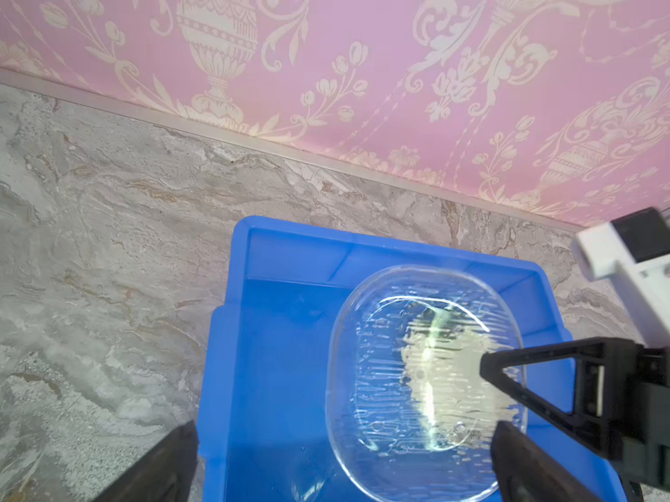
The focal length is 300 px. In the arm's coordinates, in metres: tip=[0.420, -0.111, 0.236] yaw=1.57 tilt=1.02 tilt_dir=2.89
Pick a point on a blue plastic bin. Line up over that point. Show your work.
Blue plastic bin: pixel (280, 490)
Going straight down, the gripper lands at: (254, 441)
Gap right in the picture: about 0.028 m
Gap up in the picture: about -0.036 m
Picture right, in the arm's axes = (cos(yaw), sin(yaw)) = (cos(1.57), sin(1.57)) = (0.001, 1.000)
Picture up, in the arm's axes = (-sin(yaw), cos(yaw)) = (-1.000, 0.001)
Move = gap right * picture right + gap up * picture up = 0.028 * (0.001, 1.000) + (-0.036) * (-1.000, 0.001) = (0.036, 0.028) m
New position = tip + move = (0.420, -0.111) + (0.036, 0.028) = (0.456, -0.083) m
Length of the move = sqrt(0.036^2 + 0.028^2) = 0.046 m
Lined up to begin with (within 0.02 m)? 0.046 >= 0.02, so no
